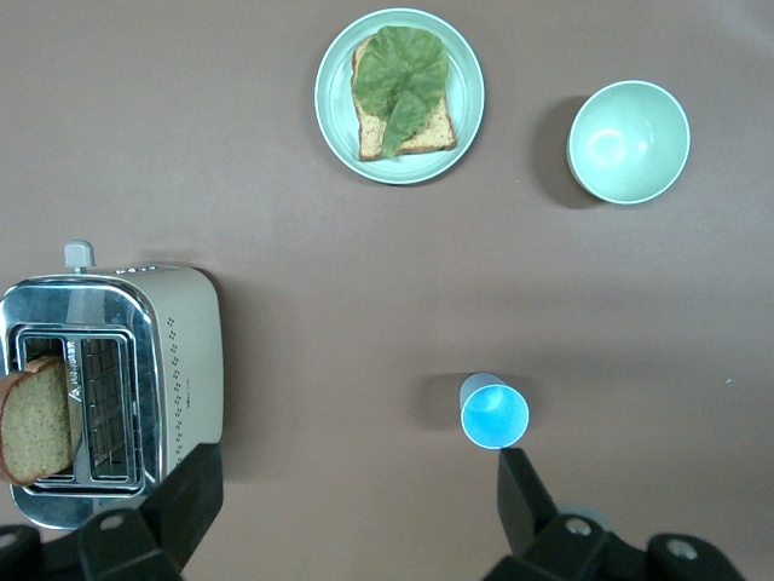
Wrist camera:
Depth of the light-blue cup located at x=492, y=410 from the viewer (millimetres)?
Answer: 586
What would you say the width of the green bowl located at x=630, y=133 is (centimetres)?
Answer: 13.1
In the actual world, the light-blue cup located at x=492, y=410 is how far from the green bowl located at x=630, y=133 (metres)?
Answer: 0.375
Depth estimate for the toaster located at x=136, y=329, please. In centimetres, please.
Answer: 42.8
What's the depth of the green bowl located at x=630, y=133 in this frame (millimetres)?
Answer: 558
